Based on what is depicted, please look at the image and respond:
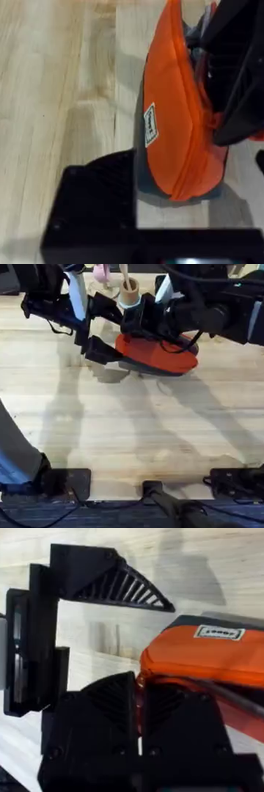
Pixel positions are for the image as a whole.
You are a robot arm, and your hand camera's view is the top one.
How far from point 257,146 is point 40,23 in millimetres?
330

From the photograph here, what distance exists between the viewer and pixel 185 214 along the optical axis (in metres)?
0.27

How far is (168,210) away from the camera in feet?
0.90

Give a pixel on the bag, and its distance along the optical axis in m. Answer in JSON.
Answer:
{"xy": [172, 96], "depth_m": 0.210}

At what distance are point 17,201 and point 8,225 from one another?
0.02 m

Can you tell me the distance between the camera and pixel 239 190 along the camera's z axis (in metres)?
0.29

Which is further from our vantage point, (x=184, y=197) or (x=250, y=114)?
(x=184, y=197)

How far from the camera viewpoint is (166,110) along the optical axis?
21.5 cm

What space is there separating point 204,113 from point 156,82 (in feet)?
0.20

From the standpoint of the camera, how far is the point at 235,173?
296 mm

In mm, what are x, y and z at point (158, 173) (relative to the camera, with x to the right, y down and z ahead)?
(22, 34, 221)

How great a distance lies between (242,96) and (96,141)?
195 mm

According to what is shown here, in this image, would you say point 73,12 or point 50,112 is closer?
point 50,112

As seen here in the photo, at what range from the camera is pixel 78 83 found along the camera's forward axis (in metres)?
0.34

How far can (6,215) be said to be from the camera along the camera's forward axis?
0.869ft

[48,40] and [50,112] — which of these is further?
[48,40]

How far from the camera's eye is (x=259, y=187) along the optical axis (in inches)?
11.43

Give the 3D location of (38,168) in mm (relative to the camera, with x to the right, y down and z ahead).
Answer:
(-100, 39, 287)
